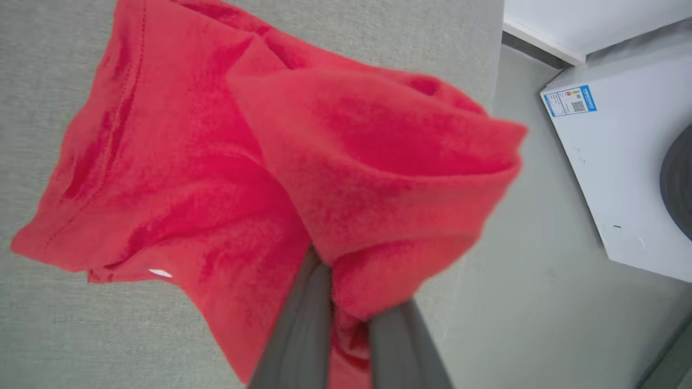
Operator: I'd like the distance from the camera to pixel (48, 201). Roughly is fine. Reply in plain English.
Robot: Pixel (48, 201) has a depth from the camera of 6 inches.
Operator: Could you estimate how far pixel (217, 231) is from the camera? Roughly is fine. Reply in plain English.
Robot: Pixel (217, 231) lies at roughly 6 inches from the camera.
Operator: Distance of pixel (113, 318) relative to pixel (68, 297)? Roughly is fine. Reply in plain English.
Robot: A string stretched from pixel (68, 297) to pixel (113, 318) would measure 1 inch.
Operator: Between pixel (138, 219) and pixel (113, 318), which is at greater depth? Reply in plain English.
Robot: In this photo, of pixel (138, 219) and pixel (113, 318), the more distant one is pixel (113, 318).
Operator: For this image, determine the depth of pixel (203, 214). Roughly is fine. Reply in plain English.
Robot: The depth of pixel (203, 214) is 6 inches.
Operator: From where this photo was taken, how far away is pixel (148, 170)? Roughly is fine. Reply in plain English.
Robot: The camera depth at pixel (148, 170) is 6 inches.
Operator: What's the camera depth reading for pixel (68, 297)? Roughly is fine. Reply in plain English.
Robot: In camera coordinates, pixel (68, 297) has a depth of 6 inches.
